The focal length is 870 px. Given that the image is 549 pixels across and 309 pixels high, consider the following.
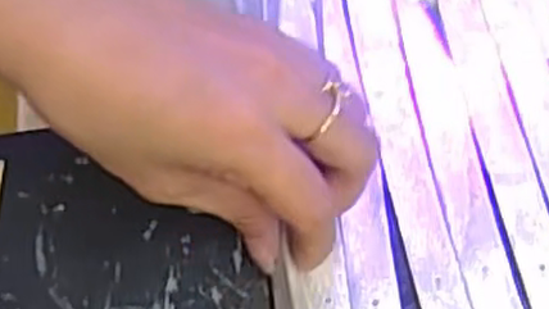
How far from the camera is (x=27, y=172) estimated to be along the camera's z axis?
36.6 cm

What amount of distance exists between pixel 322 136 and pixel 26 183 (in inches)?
5.47

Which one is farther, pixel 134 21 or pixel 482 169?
pixel 482 169

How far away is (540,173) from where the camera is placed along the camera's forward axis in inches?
13.23

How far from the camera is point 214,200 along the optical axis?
0.30m

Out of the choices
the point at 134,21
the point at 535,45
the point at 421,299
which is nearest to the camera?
the point at 134,21

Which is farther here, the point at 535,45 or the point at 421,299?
the point at 535,45

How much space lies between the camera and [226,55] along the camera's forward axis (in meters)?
0.28

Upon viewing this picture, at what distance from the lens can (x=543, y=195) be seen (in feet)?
1.09

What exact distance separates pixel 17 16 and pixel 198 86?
62mm

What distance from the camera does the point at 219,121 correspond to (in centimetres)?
26.7

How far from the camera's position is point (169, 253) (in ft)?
1.14

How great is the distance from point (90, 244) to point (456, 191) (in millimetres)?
145

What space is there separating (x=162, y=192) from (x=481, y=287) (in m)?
0.12

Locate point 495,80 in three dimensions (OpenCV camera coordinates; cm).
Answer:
(9.1, -3.1, 35.0)

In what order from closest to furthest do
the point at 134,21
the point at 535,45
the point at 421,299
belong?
the point at 134,21 < the point at 421,299 < the point at 535,45

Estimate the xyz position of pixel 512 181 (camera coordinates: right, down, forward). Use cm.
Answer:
(9.4, 1.1, 33.7)

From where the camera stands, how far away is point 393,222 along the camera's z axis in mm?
340

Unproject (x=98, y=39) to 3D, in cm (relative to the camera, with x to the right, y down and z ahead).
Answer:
(-5.5, -3.6, 27.9)

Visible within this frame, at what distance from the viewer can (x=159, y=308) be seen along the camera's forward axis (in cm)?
34.0

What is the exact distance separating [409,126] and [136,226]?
0.379ft

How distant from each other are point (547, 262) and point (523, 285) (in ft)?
0.04
